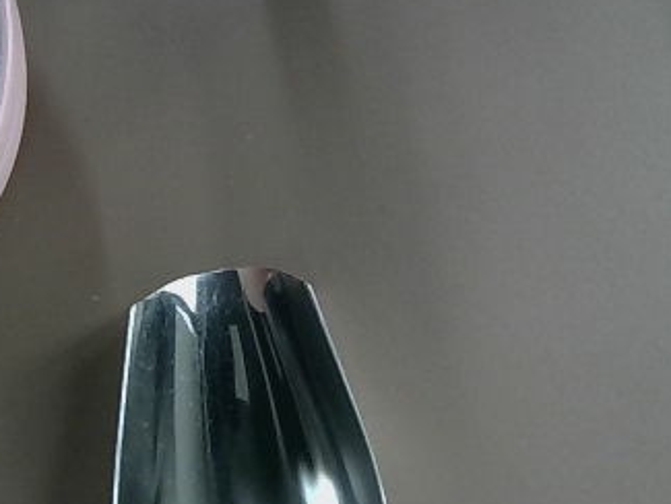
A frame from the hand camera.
Depth reading at the spot at column 242, row 461 in centimetres? A rough figure will do. Number only.
Answer:
35
Estimate the distance between the camera and the spot at column 548, row 426. Answer in centimetres. A rough figure will do. Number only.
Answer:
37
Give me the range from the camera to the spot at column 211, row 331. Answer in centimetres. A rough figure will do. Number only.
Answer:
36
Depth estimate for the spot at column 228, row 474, please. Answer in centimetres. A rough figure will do. Number only.
Answer:
34
